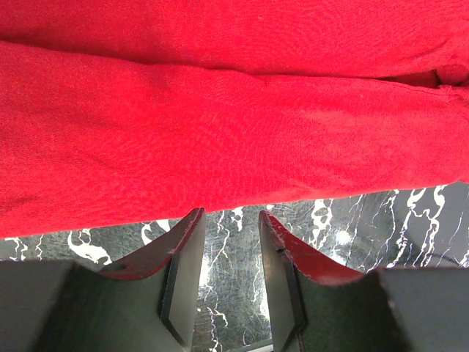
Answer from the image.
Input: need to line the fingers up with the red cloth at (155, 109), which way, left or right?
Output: left
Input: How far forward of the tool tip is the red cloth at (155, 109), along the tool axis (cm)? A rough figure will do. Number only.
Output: 7
